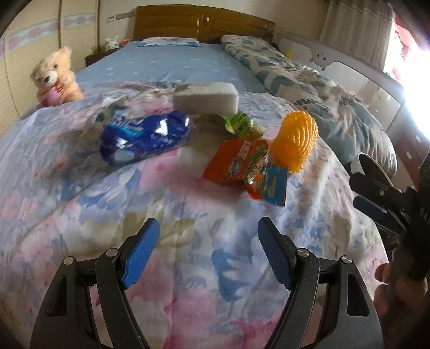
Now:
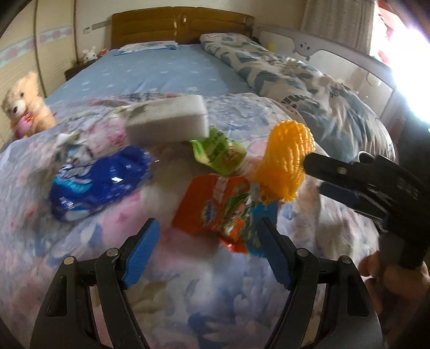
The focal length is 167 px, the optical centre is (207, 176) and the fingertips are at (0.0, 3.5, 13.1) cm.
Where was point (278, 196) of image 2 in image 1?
[288, 165]
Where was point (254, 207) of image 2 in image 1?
[269, 168]
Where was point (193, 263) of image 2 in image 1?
[218, 206]
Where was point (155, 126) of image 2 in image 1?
[198, 99]
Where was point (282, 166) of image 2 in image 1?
[292, 139]
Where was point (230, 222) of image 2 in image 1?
[252, 173]
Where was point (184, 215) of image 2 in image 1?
[213, 170]
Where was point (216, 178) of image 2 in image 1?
[242, 141]
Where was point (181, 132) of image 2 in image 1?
[218, 106]
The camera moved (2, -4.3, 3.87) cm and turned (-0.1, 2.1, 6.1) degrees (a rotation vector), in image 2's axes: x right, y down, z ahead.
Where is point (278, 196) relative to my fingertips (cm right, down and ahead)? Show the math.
Same point in image 1: (288, 165)
Lens distortion: too large to triangulate
Estimated depth ≈ 15.2 cm
Right of the camera ≈ 7.1 cm
Down from the camera ≈ 2.0 cm
From the fingertips = (right, down, depth) - fingertips = (7.1, 2.0, 15.2) - (0.0, 3.5, 13.1) = (7.1, -1.5, 2.1) cm
Between the fingers? no
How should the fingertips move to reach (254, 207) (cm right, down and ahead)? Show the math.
Same point in image 1: (269, 168)
Lens distortion: too large to triangulate
Estimated depth ≈ 13.7 cm
Right of the camera ≈ 4.1 cm
Down from the camera ≈ 2.7 cm
From the fingertips = (right, down, depth) - fingertips = (4.1, 2.7, 13.7) - (0.0, 3.5, 13.1) = (4.1, -0.8, 0.6) cm
Between the fingers? maybe
